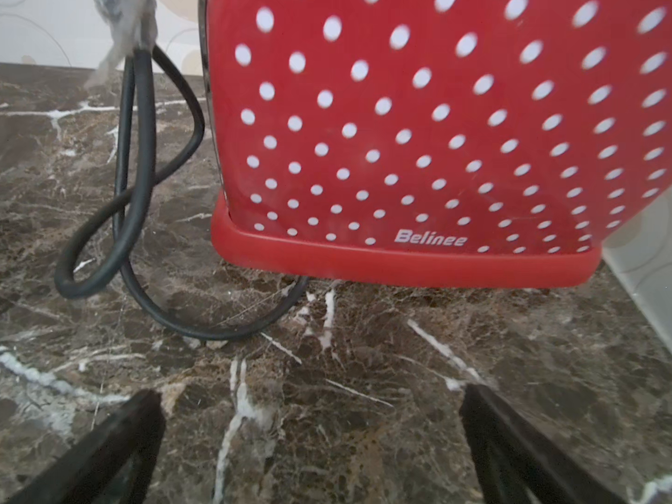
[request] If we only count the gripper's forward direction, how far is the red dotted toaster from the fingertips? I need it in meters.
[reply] 0.072 m
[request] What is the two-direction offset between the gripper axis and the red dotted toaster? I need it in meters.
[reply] 0.058 m right, then 0.072 m up
